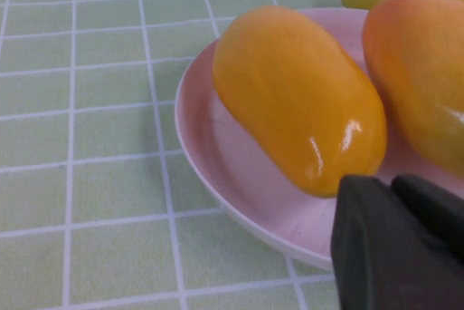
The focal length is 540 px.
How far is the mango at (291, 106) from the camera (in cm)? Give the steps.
Physical span ≈ 6.1 cm
Endpoints: (255, 140), (348, 56)
Span in pixels = sqrt((348 - 255)^2 + (140 - 56)^2) = 125 px
Depth = focal length * physical span / span in pixels = 540 * 6.1 / 125 = 26.4 cm
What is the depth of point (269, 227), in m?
0.249
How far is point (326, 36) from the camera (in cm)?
26.7
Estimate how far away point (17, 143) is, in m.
0.295
